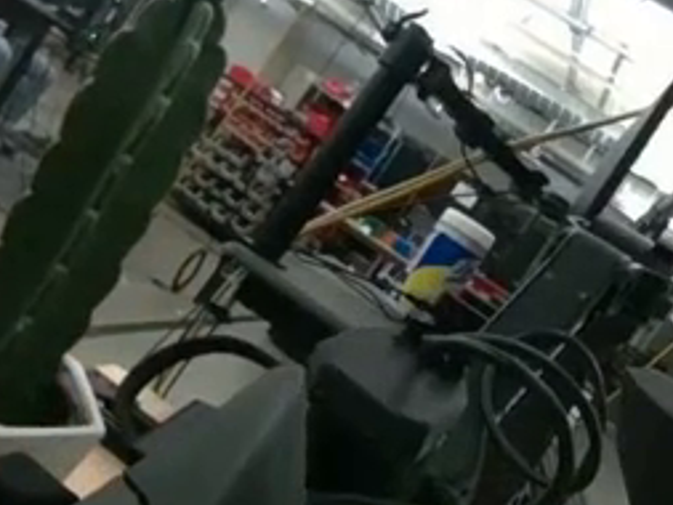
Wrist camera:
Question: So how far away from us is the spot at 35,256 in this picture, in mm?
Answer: 418

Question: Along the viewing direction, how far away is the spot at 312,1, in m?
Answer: 4.737

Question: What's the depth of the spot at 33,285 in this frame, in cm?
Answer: 41.9

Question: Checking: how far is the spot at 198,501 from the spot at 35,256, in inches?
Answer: 14.6

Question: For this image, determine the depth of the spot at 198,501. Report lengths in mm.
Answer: 71

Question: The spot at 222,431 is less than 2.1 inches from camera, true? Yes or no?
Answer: No

